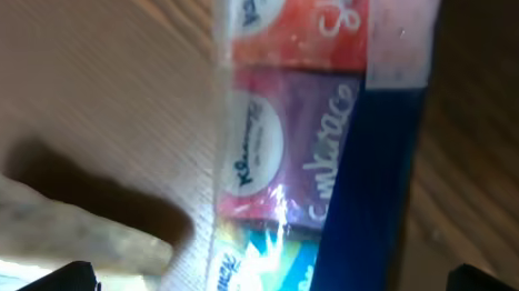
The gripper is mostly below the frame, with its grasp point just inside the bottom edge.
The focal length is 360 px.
The side-to-side move that centers the gripper on the Kleenex tissue pack is 19 mm to the right.
In the wrist view, the vertical jog that puts the tool tip in line with the Kleenex tissue pack is 62 mm up.
Looking down the gripper's axis, the fingertips are behind the Kleenex tissue pack by 51 mm.
